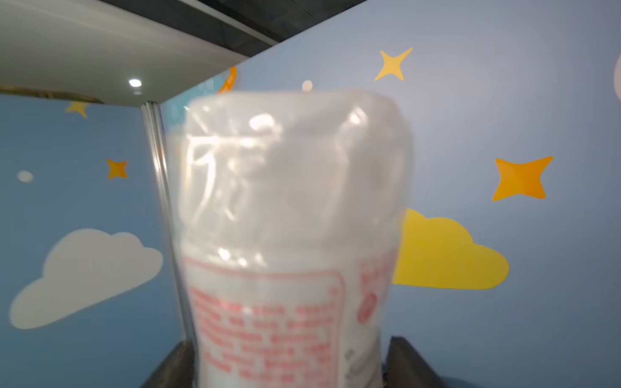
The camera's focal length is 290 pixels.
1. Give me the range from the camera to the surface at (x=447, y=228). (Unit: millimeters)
460mm
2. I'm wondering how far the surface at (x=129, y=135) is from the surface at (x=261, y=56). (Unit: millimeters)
404mm
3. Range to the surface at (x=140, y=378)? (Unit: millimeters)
659mm
